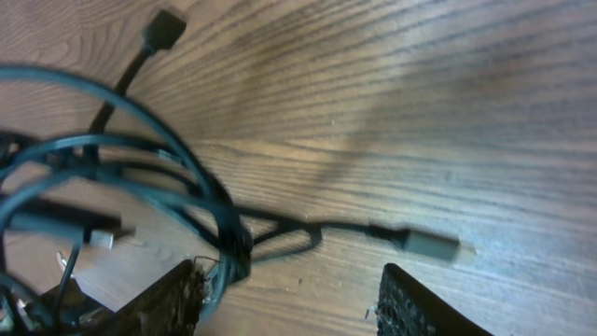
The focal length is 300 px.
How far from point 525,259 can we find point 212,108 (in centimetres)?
25.1

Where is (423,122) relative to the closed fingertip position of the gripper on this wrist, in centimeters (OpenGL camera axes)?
(7.5, 6.1, -8.3)

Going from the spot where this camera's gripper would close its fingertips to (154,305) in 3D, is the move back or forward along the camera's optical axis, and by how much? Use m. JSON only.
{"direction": "back", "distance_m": 0.029}

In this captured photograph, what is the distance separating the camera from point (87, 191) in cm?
50.4

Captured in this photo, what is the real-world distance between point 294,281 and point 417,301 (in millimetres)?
246

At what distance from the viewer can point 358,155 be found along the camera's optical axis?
20.8 cm

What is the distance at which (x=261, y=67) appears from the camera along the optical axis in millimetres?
222

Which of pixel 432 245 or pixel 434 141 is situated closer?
pixel 434 141

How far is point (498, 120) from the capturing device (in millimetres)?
157

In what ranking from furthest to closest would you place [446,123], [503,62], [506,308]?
[506,308] > [446,123] > [503,62]

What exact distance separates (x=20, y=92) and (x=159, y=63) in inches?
15.37

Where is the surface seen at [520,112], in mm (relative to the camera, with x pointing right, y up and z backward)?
(113, 27, -151)

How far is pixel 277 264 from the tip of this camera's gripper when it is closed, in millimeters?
220

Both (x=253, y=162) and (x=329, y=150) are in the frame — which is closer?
(x=329, y=150)

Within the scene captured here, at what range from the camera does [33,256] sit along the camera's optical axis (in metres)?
0.726

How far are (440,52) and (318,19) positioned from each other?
0.075 metres

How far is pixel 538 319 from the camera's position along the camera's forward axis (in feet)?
0.610

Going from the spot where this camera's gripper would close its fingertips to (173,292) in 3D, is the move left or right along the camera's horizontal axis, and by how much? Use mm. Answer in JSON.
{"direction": "left", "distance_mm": 29}

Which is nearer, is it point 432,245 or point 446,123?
point 446,123

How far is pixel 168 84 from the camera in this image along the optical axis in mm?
286

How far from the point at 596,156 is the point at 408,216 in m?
0.100

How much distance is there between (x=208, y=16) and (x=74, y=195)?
491 mm

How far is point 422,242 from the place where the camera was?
20.9cm

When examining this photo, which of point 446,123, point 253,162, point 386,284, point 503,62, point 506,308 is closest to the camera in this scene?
point 386,284

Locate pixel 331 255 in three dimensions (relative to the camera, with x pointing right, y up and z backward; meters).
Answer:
(0.031, -0.076, -0.260)

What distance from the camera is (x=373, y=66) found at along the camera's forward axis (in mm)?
180

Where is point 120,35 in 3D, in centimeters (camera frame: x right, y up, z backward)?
(-17.2, 12.9, -29.5)
